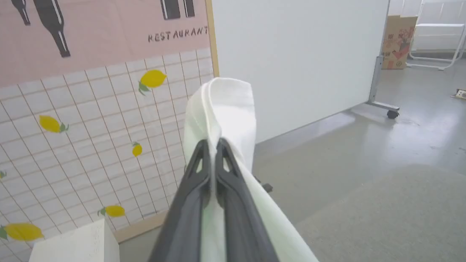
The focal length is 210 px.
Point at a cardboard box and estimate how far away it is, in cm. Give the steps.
Position in the image: (400, 25)
Endpoints: (392, 69), (402, 17)
Size in pixels = √((402 - 392)² + (69 - 17)²) = 53 px
Actual size ≈ 46.7 cm
Distance from the camera = focal length × actual size / size in pixels = 210 × 46.7 / 53 = 185.0 cm
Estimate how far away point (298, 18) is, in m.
0.862
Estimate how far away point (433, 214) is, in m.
0.318
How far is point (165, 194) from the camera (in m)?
0.718
